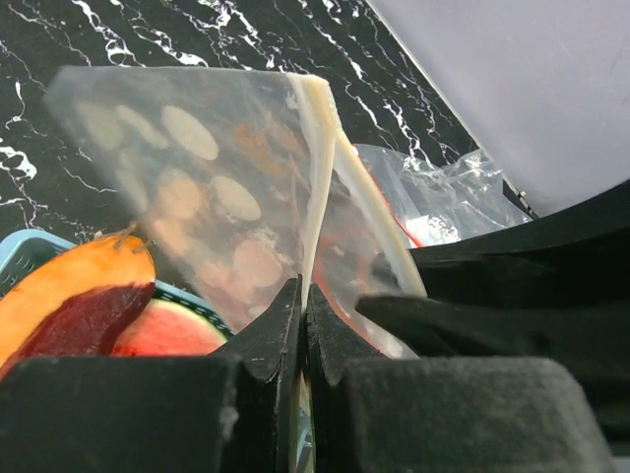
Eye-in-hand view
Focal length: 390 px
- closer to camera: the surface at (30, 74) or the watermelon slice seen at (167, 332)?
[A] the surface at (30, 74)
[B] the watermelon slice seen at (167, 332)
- [B]
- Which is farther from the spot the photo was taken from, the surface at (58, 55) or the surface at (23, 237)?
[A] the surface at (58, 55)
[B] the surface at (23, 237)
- [A]
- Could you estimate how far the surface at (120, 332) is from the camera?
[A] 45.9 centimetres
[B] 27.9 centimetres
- [B]
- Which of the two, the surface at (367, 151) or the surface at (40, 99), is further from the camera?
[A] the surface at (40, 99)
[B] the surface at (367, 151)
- [B]
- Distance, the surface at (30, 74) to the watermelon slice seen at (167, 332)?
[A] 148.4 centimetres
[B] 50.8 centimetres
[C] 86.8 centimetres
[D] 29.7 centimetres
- [D]
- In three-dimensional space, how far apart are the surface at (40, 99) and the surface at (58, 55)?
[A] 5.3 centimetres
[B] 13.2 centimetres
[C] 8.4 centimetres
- [A]
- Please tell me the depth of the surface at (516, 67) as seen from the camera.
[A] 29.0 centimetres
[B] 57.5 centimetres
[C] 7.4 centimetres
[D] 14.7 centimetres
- [B]
